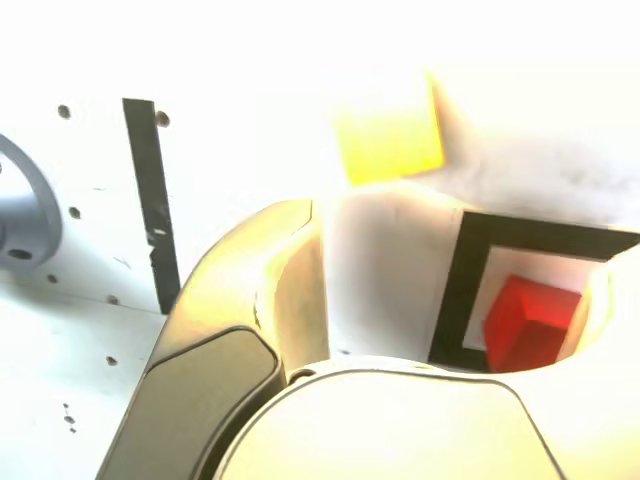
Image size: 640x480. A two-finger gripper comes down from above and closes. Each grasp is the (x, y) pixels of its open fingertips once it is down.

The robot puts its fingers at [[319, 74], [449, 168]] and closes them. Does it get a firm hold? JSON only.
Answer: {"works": true}

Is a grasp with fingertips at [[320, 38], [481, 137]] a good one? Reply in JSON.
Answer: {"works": true}

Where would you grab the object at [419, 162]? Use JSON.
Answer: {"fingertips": [[323, 130], [458, 97]]}

